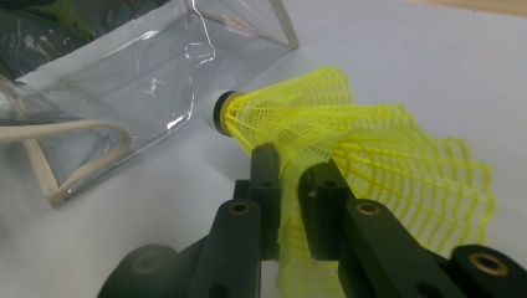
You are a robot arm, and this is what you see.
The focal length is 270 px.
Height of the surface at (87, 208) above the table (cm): 0.0
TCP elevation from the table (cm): 5.0
